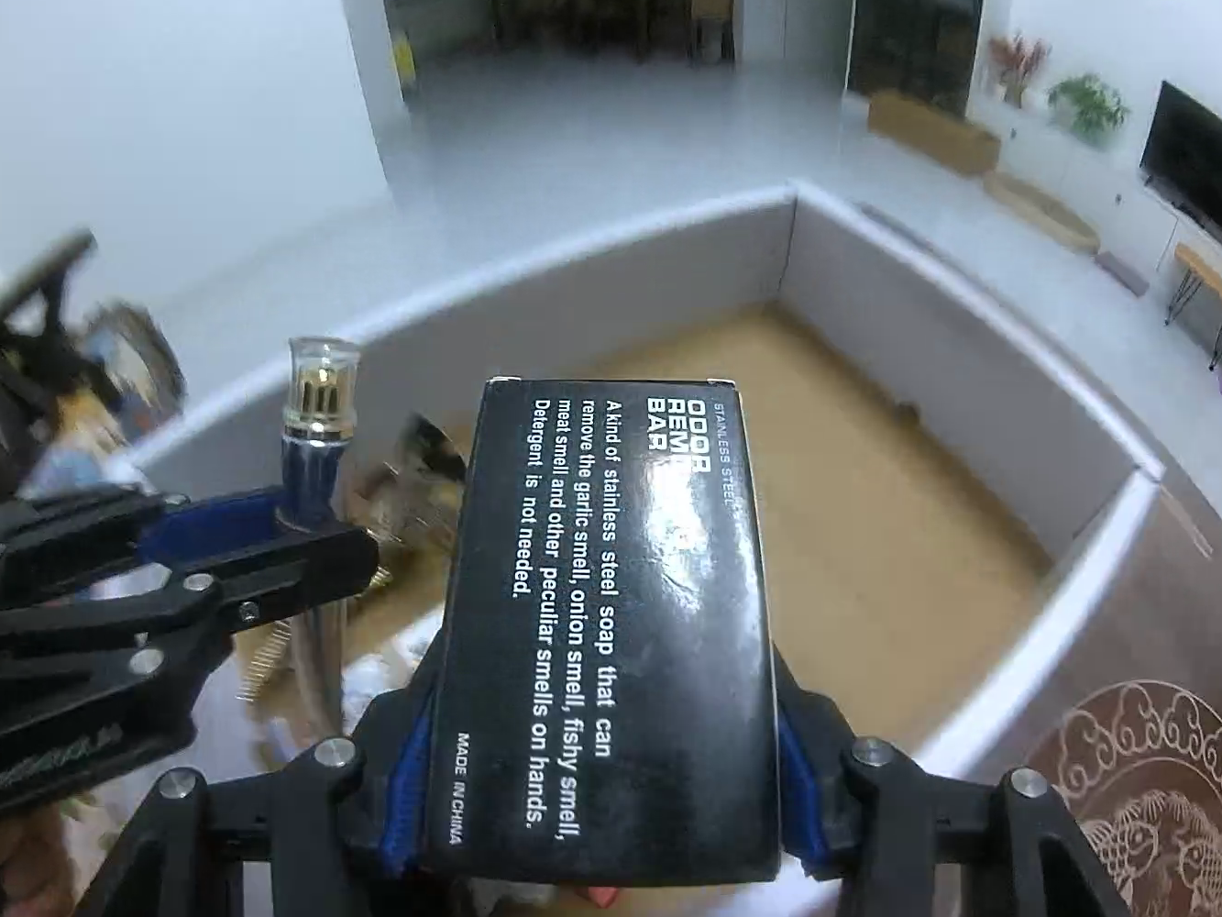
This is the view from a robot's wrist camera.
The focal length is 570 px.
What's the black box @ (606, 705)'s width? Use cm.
6.0 centimetres.
